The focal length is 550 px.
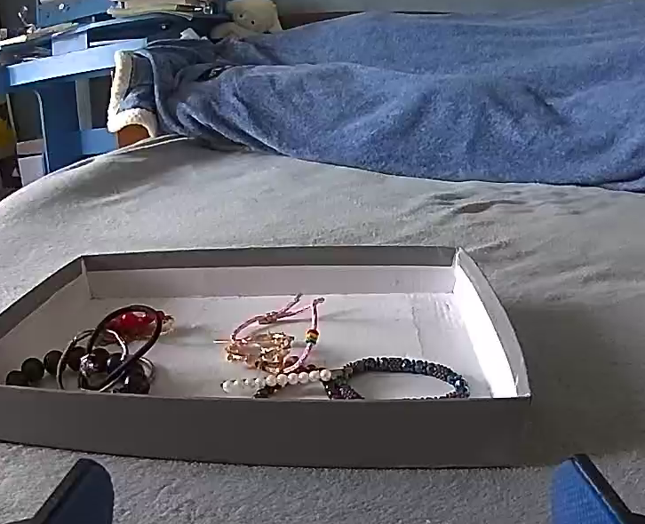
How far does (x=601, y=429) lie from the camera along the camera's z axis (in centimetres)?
23.8

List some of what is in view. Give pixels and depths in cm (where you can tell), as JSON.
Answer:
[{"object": "shallow grey tray", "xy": [243, 432], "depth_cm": 21.9}, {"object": "dark blue beaded bracelet", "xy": [410, 375]}, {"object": "gold chain", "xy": [266, 348]}]

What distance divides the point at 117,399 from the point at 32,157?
2015 millimetres

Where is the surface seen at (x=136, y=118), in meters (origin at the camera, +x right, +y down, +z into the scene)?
(-0.374, -0.296, 1.041)

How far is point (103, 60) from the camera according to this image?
1441 millimetres

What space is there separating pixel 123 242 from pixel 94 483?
0.493 m

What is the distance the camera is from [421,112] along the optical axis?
3.121ft

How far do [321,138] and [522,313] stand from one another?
0.704 metres

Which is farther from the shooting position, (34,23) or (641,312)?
(34,23)

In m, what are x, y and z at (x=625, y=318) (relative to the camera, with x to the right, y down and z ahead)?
(0.222, 0.037, 0.358)

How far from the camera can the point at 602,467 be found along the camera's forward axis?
21.2cm

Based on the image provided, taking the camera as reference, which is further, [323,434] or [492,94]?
[492,94]

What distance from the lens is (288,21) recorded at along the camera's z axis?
170.0 cm

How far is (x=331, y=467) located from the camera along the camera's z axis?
8.81 inches

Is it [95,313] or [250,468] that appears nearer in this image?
[250,468]

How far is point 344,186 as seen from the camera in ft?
2.581

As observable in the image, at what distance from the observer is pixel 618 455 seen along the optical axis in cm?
21.8

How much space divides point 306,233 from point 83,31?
129.0cm
